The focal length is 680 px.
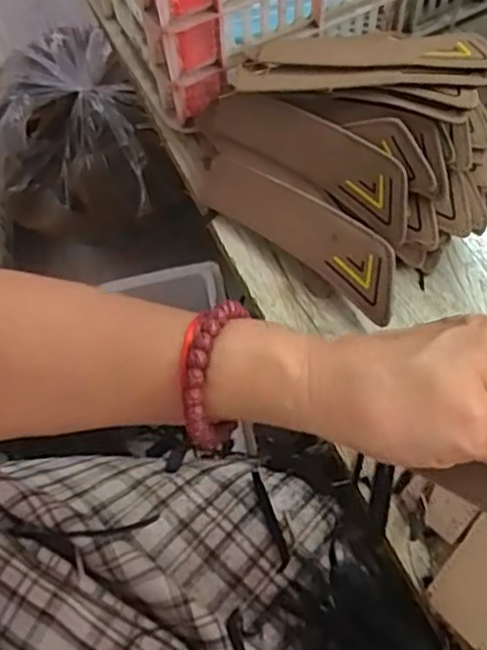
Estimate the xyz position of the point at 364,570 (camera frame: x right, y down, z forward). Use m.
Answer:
(0.067, 0.126, 0.395)

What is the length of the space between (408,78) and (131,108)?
1.944 ft

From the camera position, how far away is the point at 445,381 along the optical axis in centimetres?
25.0

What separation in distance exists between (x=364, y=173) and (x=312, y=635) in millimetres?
254

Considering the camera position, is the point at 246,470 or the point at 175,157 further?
the point at 175,157

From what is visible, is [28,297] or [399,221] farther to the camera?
[399,221]

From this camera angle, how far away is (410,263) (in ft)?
1.459

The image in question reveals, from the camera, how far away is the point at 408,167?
15.76 inches

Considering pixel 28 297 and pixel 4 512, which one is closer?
pixel 28 297

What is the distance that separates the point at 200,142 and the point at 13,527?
274 mm

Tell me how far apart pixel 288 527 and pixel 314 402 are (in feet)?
0.536

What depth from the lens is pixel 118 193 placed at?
91.5 cm

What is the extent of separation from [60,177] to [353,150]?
1.947ft

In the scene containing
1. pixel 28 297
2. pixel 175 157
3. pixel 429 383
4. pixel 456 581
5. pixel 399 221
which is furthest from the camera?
pixel 175 157

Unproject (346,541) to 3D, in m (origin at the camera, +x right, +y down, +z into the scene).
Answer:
(0.058, 0.113, 0.402)

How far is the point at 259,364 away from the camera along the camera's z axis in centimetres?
27.2

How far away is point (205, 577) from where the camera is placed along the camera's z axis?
0.406 m

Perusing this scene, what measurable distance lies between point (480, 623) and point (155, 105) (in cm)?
39.1

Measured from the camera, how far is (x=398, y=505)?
0.392 m

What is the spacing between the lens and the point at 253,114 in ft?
1.463

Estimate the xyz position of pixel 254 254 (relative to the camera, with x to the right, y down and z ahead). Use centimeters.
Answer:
(0.8, -4.9, 46.3)

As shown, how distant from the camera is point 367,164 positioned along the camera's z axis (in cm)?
40.9

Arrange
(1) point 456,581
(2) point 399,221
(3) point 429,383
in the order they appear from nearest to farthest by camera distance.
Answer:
(3) point 429,383 < (1) point 456,581 < (2) point 399,221
